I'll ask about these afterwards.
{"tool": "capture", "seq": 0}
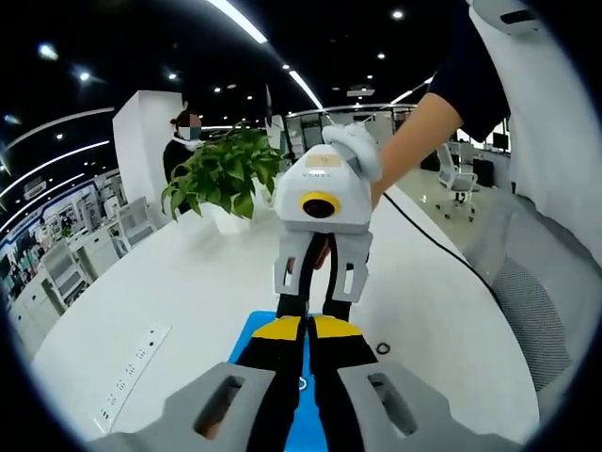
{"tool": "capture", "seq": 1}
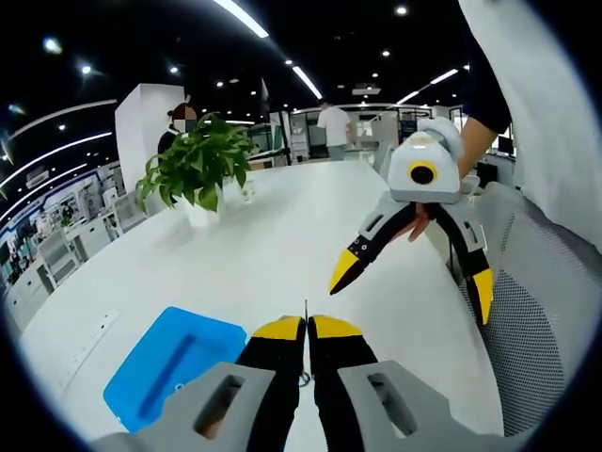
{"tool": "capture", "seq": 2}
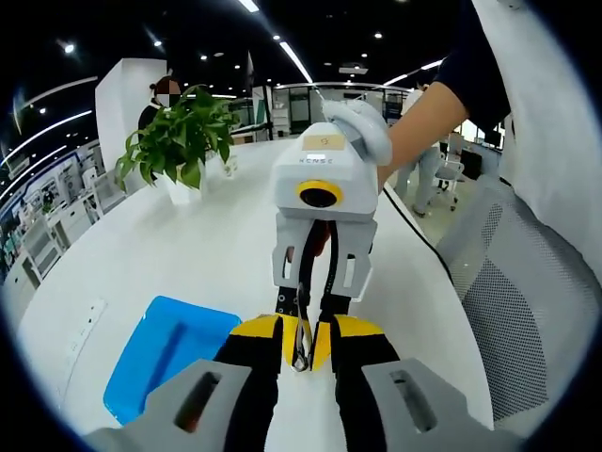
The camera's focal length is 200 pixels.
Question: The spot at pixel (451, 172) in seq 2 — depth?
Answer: approximately 179.3 cm

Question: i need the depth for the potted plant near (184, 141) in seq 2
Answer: approximately 34.3 cm

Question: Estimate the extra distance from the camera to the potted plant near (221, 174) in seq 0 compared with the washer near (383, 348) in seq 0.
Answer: approximately 28.1 cm

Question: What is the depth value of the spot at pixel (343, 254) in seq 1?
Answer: approximately 21.1 cm

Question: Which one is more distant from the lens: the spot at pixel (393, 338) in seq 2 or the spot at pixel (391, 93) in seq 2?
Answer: the spot at pixel (391, 93) in seq 2

